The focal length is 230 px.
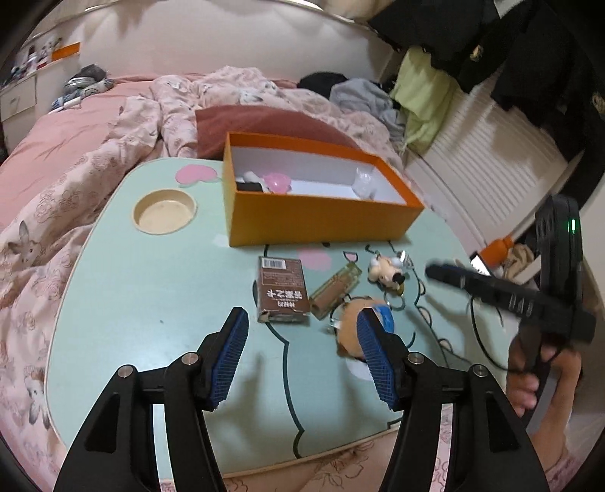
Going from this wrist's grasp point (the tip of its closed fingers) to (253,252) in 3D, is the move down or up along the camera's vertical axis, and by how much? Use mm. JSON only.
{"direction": "up", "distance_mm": 36}

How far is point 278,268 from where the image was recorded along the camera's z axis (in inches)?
7.78

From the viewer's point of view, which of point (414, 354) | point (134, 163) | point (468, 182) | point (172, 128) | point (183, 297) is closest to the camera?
point (414, 354)

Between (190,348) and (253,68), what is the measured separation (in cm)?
118.9

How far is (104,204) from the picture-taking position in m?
0.291

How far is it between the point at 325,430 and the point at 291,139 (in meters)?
0.316

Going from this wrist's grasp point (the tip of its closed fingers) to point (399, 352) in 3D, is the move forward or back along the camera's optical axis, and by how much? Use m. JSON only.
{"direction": "back", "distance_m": 0.053}

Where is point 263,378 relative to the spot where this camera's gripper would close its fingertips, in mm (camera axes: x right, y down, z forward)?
(-27, 57, 22)

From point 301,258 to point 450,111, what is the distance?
3.320 feet

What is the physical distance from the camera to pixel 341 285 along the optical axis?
0.211 m

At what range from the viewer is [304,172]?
0.321 metres

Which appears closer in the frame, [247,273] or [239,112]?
[247,273]

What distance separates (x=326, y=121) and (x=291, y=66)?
1.988 ft

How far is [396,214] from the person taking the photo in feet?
0.852

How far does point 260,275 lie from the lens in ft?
0.620

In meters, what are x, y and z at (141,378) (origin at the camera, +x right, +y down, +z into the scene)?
(-0.059, 0.046, 0.062)

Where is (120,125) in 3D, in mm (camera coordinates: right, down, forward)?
(-427, -305, 363)

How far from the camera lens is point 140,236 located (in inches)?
7.57

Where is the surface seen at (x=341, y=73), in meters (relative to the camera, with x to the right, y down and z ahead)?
(0.238, -1.044, 1.033)

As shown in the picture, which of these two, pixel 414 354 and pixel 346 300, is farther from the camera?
pixel 346 300

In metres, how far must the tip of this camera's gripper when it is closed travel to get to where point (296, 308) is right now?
0.047

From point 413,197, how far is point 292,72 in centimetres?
118.4

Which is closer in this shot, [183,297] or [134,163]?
[183,297]

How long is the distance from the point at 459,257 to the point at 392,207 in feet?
0.745

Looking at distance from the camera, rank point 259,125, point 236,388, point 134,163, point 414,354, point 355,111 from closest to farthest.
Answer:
point 414,354 < point 236,388 < point 259,125 < point 134,163 < point 355,111

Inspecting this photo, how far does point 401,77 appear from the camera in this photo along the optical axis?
0.796 meters

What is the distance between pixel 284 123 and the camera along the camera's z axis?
33.0cm
